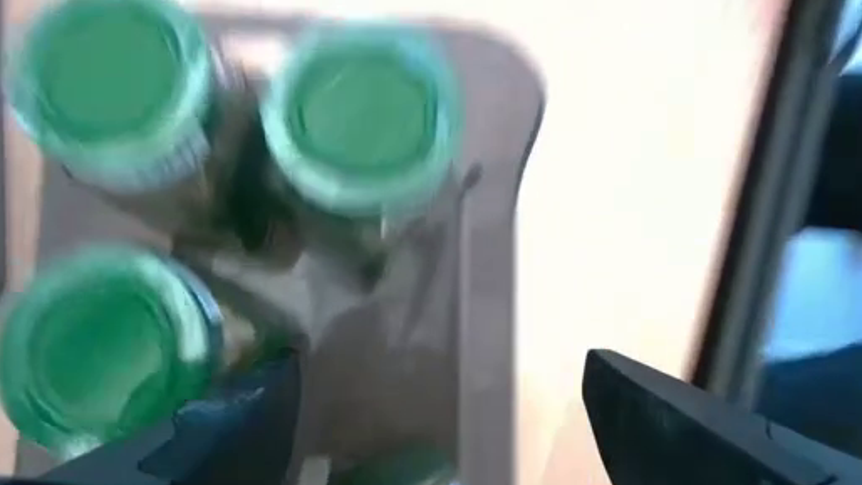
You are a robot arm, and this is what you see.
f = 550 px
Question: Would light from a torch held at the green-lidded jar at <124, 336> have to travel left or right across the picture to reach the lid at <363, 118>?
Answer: right

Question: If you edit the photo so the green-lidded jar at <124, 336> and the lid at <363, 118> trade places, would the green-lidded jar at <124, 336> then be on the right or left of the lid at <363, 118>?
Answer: right

